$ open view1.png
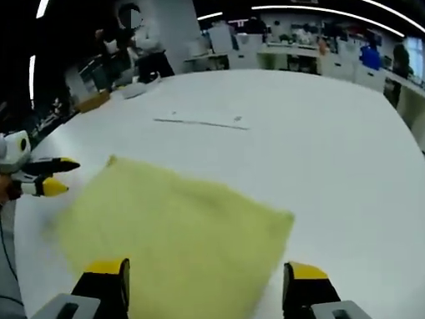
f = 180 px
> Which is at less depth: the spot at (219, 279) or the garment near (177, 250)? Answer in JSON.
{"estimate": "spot at (219, 279)"}
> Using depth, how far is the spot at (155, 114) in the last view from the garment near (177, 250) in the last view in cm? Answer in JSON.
{"estimate_cm": 46.9}
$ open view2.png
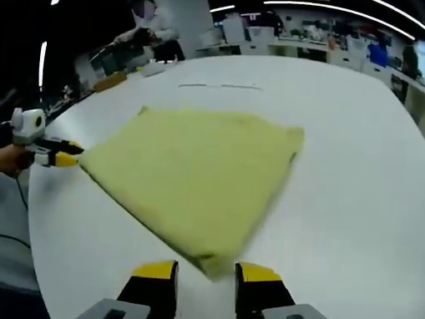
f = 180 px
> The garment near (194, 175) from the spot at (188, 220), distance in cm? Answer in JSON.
{"estimate_cm": 6.1}
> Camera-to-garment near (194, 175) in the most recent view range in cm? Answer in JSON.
{"estimate_cm": 20.7}
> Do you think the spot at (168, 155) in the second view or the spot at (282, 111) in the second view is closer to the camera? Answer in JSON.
{"estimate": "spot at (168, 155) in the second view"}
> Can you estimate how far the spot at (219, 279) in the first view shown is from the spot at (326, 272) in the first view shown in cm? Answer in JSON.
{"estimate_cm": 11.1}
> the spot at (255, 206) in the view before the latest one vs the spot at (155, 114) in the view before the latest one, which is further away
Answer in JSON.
{"estimate": "spot at (155, 114) in the view before the latest one"}
